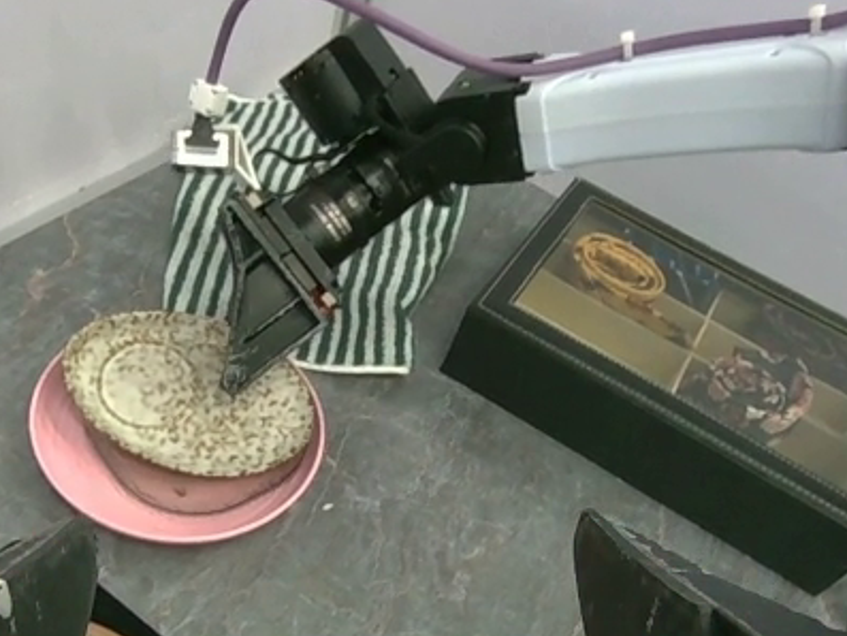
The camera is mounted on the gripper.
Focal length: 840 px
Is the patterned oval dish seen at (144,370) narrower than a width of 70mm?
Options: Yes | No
No
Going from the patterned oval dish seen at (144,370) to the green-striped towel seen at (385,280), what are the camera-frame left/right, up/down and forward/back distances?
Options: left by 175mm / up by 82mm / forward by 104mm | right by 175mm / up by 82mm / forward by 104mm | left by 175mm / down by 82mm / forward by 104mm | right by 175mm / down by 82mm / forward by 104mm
right by 175mm / up by 82mm / forward by 104mm
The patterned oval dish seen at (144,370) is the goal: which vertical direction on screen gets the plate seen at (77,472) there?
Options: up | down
up
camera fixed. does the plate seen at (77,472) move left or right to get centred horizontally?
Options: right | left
right
